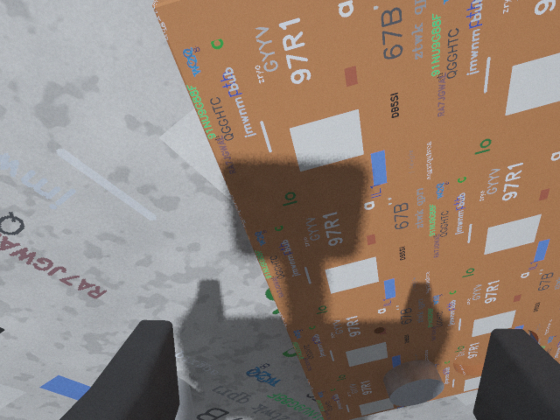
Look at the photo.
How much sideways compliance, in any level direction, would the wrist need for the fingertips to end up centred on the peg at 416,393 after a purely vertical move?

Approx. 11.6 cm.

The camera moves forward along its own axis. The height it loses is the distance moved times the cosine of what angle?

Approx. 40 degrees.

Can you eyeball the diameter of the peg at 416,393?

Approx. 2.6 cm.

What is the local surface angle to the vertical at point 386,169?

Approx. 90 degrees.

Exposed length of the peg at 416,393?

Approx. 0.9 cm.

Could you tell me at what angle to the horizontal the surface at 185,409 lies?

Approx. 78 degrees.

